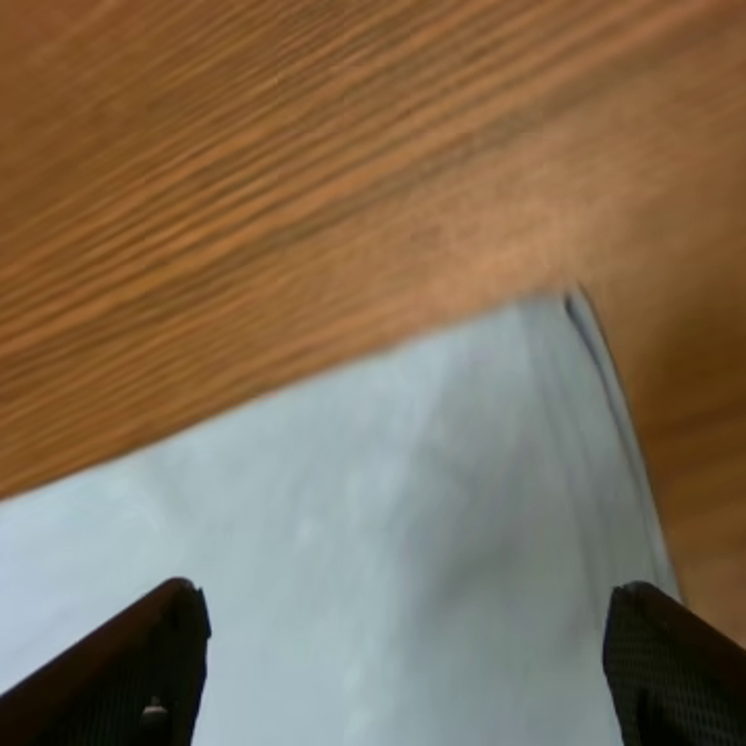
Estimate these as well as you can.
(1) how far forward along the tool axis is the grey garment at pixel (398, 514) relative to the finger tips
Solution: The grey garment at pixel (398, 514) is 3.1 in ahead.
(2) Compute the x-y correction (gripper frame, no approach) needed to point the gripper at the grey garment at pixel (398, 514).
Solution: Aligning the claw with the grey garment at pixel (398, 514) in the end effector's frame takes 0.1 in to the left and 1.6 in down.
